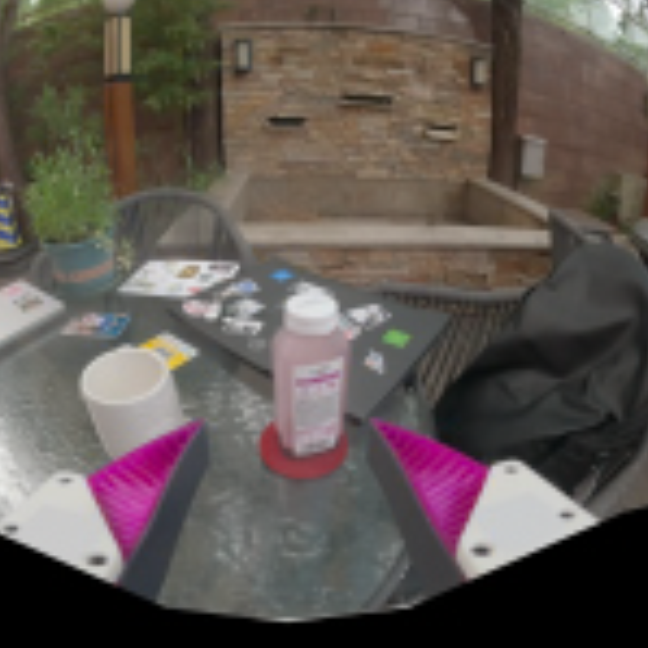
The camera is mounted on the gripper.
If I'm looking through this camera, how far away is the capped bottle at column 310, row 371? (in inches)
12.2 in

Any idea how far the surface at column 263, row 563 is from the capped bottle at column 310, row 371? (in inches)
6.5 in

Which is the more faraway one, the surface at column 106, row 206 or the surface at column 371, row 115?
the surface at column 371, row 115

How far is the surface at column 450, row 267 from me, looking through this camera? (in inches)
83.8 in

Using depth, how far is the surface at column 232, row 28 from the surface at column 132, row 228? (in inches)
98.1 in

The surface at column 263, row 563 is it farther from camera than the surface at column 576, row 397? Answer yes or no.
no

